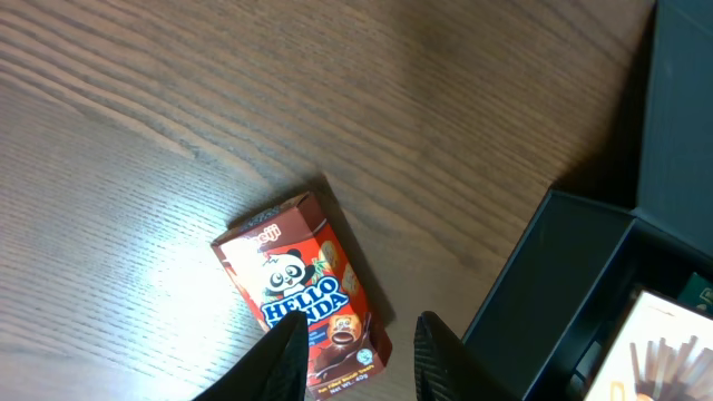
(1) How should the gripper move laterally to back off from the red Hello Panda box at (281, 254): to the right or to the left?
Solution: Right
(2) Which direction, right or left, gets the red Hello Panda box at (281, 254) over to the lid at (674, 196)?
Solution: Right
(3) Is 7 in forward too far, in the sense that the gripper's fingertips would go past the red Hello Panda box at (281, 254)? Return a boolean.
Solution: True
